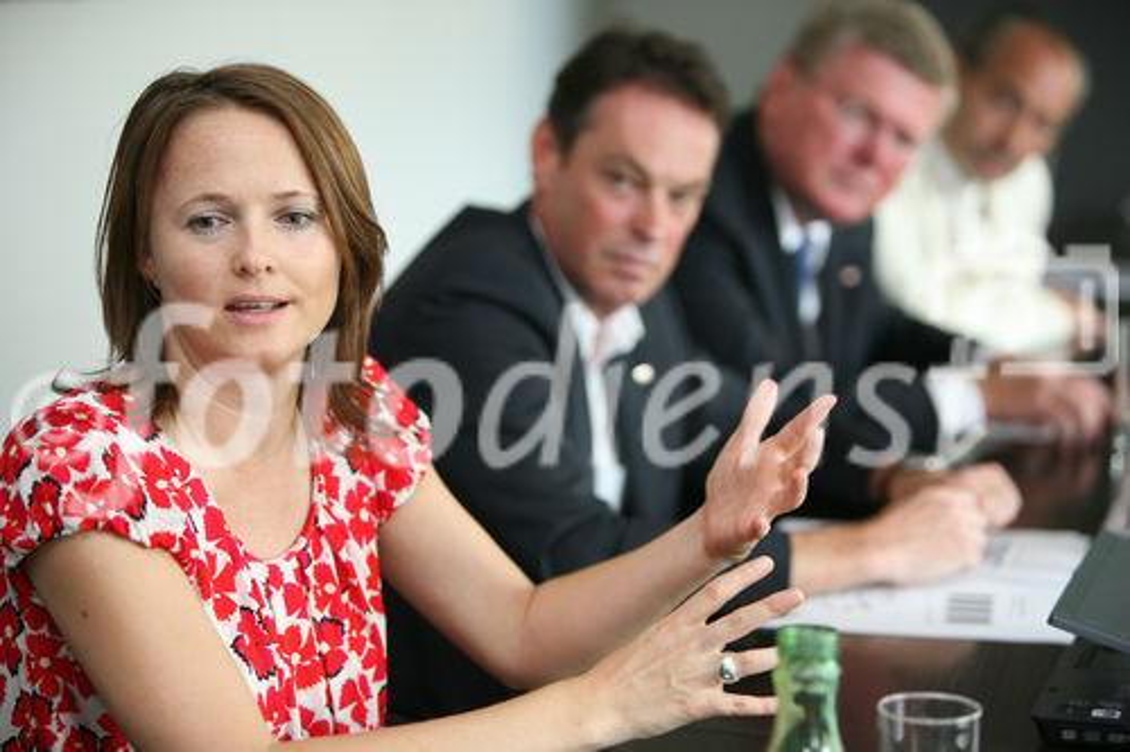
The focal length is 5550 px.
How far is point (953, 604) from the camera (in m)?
4.025
